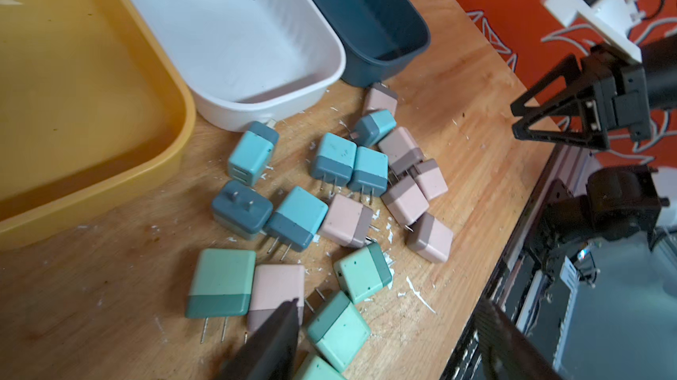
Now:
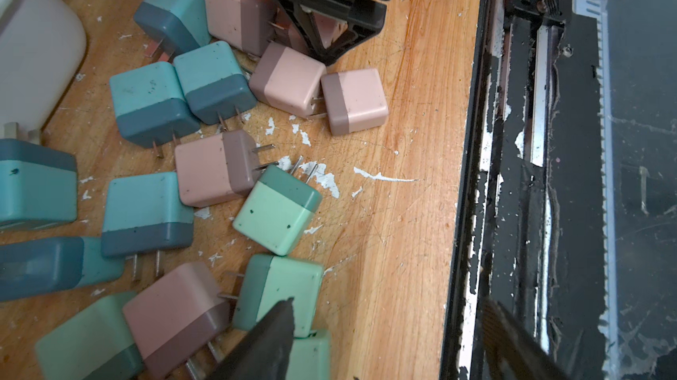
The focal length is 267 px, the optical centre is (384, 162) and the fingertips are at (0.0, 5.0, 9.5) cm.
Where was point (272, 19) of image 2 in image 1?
[414, 164]
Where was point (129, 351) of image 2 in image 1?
[245, 297]
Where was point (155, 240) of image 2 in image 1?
[298, 238]
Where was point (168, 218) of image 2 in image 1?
[312, 231]
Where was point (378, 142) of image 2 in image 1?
[427, 271]
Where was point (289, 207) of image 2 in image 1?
[374, 276]
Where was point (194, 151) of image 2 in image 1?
[345, 204]
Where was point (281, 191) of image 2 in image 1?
[375, 263]
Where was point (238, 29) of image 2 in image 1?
[397, 157]
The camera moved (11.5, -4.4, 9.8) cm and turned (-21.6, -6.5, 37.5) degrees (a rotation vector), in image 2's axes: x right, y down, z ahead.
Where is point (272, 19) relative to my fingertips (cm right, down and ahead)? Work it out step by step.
Match in image 1: (414, 164)
Lens distortion: small
Without the rotation = (414, 164) rotated by (21.6, 6.5, -37.5) degrees = (407, 33)
Shift in x = 407 − 272 = 135 px
Pixels from centre = 407 − 384 = 23 px
Depth = (focal length × move right − pixels from centre × move ahead) / shift = (267 × 11.5 − 23 × 9.8) / 135 = (3070.5 − 225.4) / 135 = 2845.1 / 135 = 21.1 cm
Right of the camera ≈ -8.9 cm
Down from the camera ≈ -10.6 cm
From the fingertips = (right, down, depth) − fingertips = (-8.9, -10.6, 21.1) − (0.0, 5.0, 9.5) = (-8.9, -15.6, 11.6) cm
Would closing now pinch that exact spot? no
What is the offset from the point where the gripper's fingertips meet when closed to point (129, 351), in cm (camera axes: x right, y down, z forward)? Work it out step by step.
Match in image 1: (245, 297)
Lens distortion: small
Without the rotation = (245, 297) rotated by (21.6, 6.5, -37.5) degrees = (358, 227)
Shift in x = 358 − 129 = 229 px
Pixels from centre = 358 − 384 = -26 px
Depth = (focal length × move right − pixels from centre × move ahead) / shift = (267 × 11.5 − (-26) × 9.8) / 229 = (3070.5 − (-254.8)) / 229 = 3325.3 / 229 = 14.5 cm
Right of the camera ≈ -13.9 cm
Down from the camera ≈ 9.7 cm
From the fingertips = (right, down, depth) − fingertips = (-13.9, 9.7, 14.5) − (0.0, 5.0, 9.5) = (-13.9, 4.7, 5.0) cm
Would closing now pinch that exact spot? no
